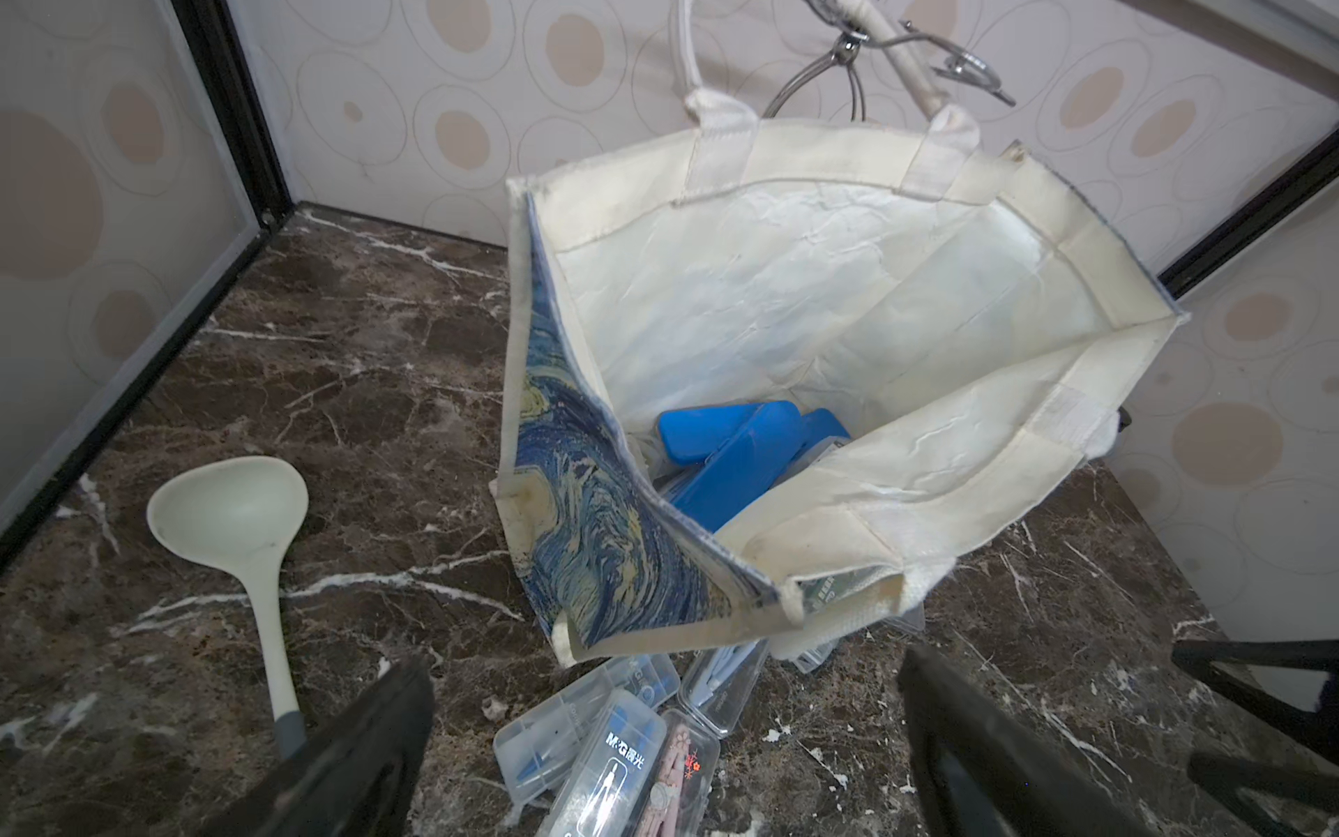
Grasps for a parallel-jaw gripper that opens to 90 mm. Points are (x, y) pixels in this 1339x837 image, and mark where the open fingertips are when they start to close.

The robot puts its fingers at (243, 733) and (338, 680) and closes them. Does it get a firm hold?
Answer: No

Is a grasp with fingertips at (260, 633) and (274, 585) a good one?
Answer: No

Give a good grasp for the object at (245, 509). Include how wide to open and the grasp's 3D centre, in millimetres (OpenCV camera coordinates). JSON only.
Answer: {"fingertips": [[221, 632], [318, 576]], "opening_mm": 54, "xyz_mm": [-258, 115, 308]}

